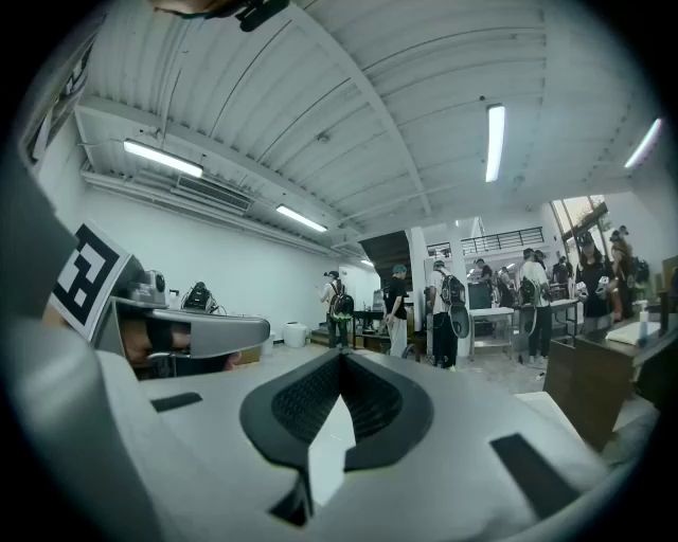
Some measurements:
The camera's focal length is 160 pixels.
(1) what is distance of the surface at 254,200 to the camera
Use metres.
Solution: Looks like 2.664 m.
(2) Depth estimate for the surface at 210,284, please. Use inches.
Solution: The camera is 98.4 in from the surface at 210,284.
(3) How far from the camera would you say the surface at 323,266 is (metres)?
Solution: Approximately 4.897 m.
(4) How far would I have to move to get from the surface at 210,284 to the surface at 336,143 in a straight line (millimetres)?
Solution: Straight line: 3093 mm.
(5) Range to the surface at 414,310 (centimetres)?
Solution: Estimated at 308.9 cm.
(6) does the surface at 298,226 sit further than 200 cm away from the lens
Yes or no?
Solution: yes
